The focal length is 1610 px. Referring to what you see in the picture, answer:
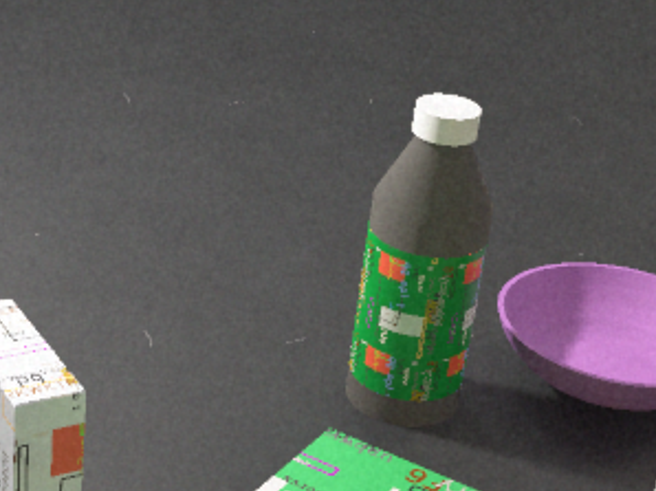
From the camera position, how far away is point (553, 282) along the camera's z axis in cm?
88.6

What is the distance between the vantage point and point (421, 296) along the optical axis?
29.69 inches

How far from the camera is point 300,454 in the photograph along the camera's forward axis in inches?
28.86

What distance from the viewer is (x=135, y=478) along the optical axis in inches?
28.44

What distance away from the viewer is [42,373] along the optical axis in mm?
629

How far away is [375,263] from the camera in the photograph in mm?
762

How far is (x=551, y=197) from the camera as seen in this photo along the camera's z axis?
1051 mm
